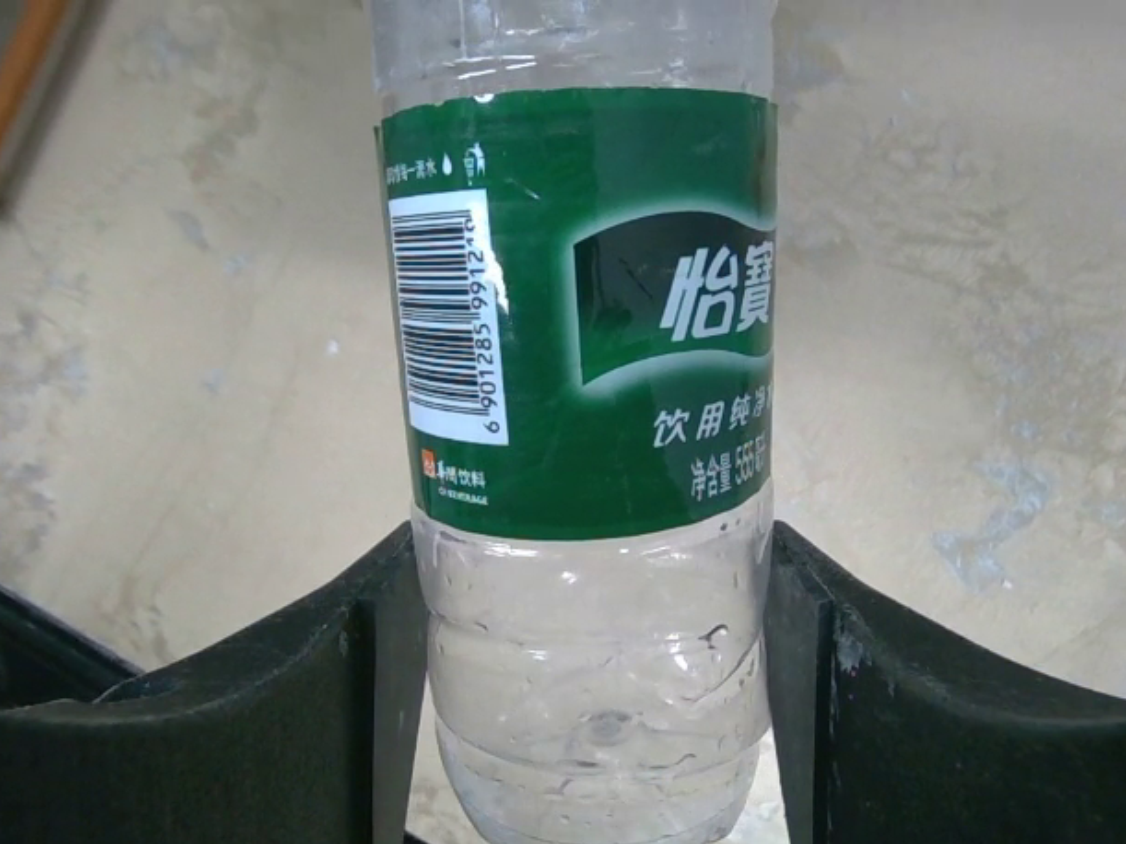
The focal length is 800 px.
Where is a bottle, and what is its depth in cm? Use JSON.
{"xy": [577, 129], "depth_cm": 9.6}
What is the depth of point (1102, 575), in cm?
33.1
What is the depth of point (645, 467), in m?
0.107
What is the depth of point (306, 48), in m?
0.451
